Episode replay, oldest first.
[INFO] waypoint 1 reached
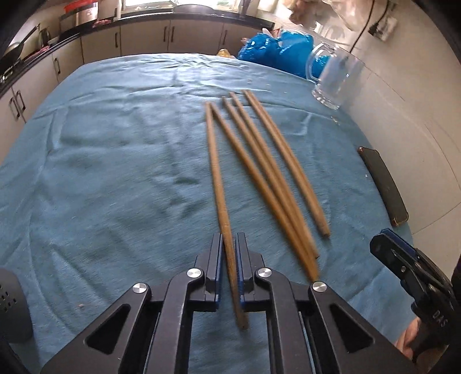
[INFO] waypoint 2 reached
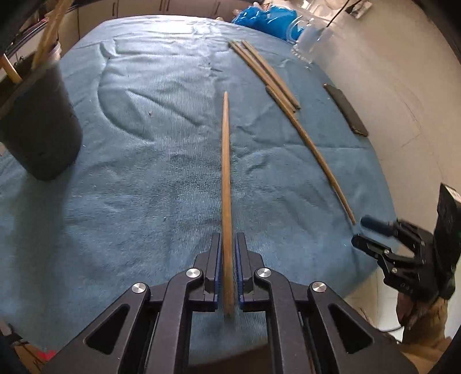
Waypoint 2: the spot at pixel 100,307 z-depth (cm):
8.2
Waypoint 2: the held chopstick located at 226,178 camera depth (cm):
14.9
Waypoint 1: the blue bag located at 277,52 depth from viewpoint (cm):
46.8
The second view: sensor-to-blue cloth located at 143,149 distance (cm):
14.3
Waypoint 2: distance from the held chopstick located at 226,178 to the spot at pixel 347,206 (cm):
16.7
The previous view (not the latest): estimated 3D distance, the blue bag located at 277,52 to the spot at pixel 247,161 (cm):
57.7
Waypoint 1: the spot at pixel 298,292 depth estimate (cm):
6.8
